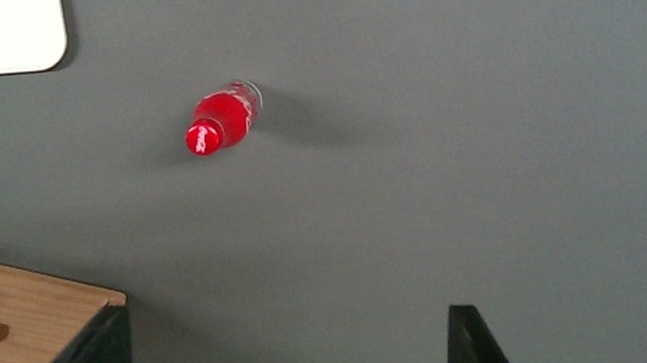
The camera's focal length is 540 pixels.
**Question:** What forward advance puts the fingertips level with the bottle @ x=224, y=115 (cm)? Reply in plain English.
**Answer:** Along the gripper's pointing direction, the bottle @ x=224, y=115 lies ahead of the fingertips by 33.2 cm.

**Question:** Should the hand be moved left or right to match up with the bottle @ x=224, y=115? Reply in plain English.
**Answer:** To reach the bottle @ x=224, y=115, the hand has to go left.

